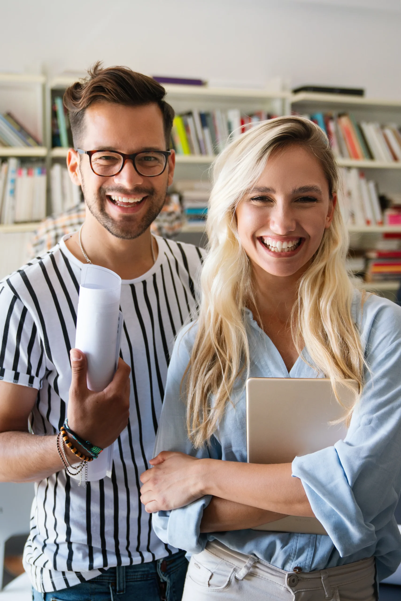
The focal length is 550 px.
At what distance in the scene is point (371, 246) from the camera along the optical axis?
4637 millimetres

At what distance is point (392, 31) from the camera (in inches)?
185

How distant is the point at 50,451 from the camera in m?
1.12

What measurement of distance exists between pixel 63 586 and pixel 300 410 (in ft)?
2.16

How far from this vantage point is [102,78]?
51.0 inches

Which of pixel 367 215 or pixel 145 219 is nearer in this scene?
pixel 145 219

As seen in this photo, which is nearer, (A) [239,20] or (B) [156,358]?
(B) [156,358]

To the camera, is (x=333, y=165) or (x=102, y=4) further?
(x=102, y=4)

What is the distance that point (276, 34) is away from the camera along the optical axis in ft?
14.6

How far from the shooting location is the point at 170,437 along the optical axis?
3.84 ft

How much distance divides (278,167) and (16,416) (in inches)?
30.8

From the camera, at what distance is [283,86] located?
14.0ft

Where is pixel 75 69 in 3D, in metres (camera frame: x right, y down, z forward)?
(-0.89, -1.65, 3.96)

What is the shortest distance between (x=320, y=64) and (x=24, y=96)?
2398 millimetres

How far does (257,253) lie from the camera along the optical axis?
1236 mm

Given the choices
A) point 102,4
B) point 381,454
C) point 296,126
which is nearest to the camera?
point 381,454

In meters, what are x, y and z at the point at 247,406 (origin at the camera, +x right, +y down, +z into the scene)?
(0.09, 0.21, 1.09)

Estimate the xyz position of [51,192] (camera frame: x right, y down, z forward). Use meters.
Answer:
(-1.04, -0.75, 3.86)

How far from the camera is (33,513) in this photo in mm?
1335

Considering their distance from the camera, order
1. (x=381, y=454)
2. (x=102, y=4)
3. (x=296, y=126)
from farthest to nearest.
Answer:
(x=102, y=4), (x=296, y=126), (x=381, y=454)

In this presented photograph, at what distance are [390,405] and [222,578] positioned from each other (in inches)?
18.4

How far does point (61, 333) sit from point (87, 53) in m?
3.41

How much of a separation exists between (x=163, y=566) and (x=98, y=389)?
522mm
